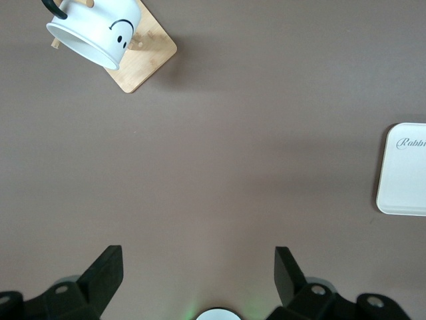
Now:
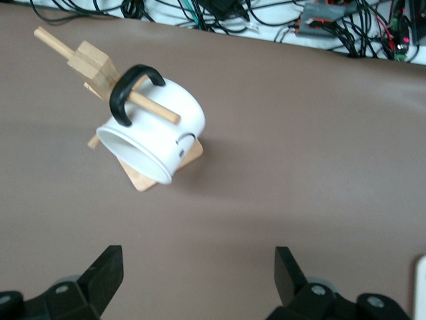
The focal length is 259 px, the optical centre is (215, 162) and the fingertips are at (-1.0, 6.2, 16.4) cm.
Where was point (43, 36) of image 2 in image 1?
out of view
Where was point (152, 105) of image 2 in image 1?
out of view
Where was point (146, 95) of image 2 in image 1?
out of view
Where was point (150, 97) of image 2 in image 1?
out of view
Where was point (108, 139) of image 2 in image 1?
[61, 35]
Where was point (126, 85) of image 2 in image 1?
out of view
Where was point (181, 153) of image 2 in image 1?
[120, 39]
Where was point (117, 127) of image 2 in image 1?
[60, 22]
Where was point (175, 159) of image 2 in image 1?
[116, 46]
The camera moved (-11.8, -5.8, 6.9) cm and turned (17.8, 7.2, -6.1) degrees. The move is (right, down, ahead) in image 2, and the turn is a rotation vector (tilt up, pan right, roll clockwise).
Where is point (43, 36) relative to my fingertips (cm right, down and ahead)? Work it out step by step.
In image 1: out of view, so can't triangulate
Depth by eye ≈ 23.2 cm
Right of the camera ≈ -15.6 cm
Down from the camera ≈ -11.5 cm
From the fingertips = (right, down, depth) - fingertips = (-15.6, -11.5, 23.2) - (-1.0, 6.2, 16.4) = (-14.6, -17.7, 6.8) cm
Would closing now pinch that exact spot? no
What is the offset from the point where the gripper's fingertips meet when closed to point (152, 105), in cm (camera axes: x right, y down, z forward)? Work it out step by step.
In image 1: out of view, so can't triangulate
Depth by eye ≈ 22.3 cm
Right of the camera = (x - centre x) * depth / focal length = (152 - 215) * 22.3 / 259 = -5.4 cm
Down from the camera = (y - centre y) * depth / focal length = (105 - 162) * 22.3 / 259 = -4.9 cm
From the fingertips = (right, down, depth) - fingertips = (-5.4, -4.9, 22.3) - (-1.0, 6.2, 16.4) = (-4.4, -11.1, 5.9) cm
Would closing now pinch that exact spot? no
